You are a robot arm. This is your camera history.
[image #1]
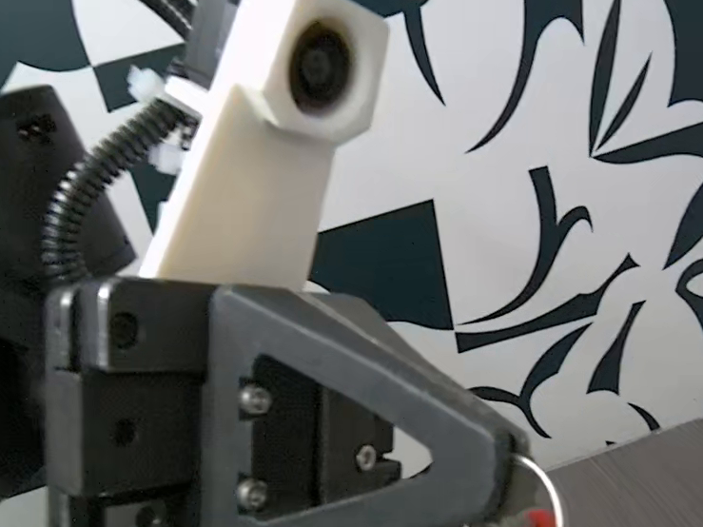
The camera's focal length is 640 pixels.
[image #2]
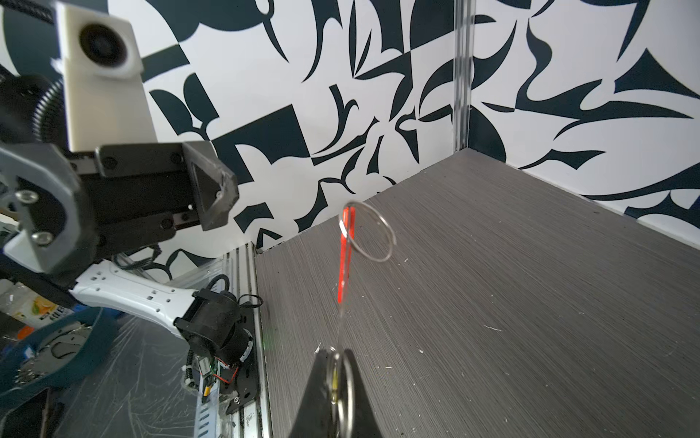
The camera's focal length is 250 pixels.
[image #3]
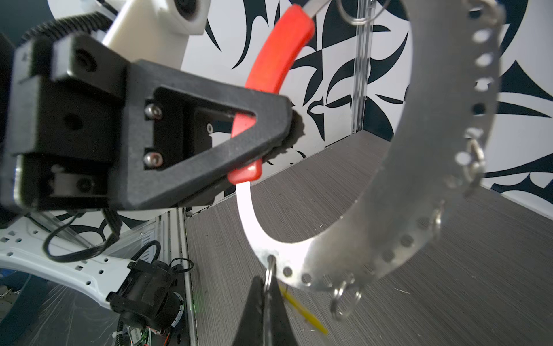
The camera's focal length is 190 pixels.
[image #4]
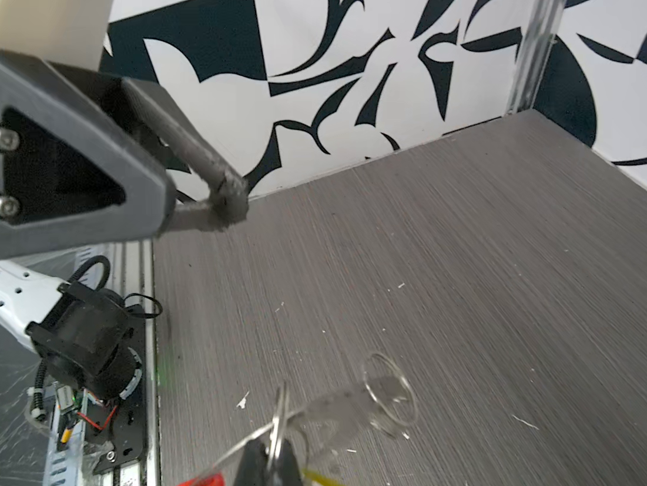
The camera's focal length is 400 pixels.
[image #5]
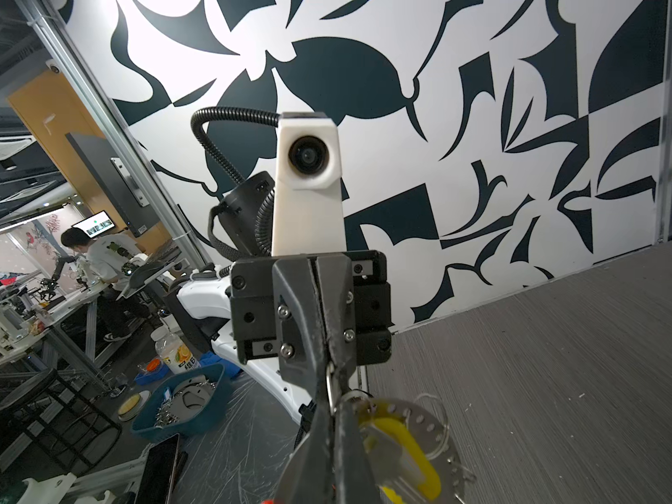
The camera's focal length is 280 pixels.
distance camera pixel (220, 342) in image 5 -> Around 456 millimeters.
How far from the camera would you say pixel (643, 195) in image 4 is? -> Around 617 millimeters.
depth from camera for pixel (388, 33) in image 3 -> Around 557 millimeters.
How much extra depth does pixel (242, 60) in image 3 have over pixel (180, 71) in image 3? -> Around 431 millimeters.
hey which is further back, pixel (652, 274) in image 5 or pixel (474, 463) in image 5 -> Pixel (652, 274) in image 5.
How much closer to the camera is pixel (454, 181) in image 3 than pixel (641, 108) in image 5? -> 498 millimeters.
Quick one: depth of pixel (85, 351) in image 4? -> Around 357 millimeters.
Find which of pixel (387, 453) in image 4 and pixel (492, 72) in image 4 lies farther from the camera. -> Pixel (492, 72) in image 4.
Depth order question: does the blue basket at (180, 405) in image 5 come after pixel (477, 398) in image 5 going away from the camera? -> Yep.
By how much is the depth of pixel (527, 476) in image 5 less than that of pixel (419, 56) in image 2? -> 258 millimeters.
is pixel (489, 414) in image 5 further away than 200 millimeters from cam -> Yep.
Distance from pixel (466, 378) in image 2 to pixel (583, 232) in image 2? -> Around 348 millimeters.
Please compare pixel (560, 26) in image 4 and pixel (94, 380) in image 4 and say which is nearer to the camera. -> Pixel (94, 380) in image 4.
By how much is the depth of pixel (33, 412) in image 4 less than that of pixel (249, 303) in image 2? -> 111 millimeters.
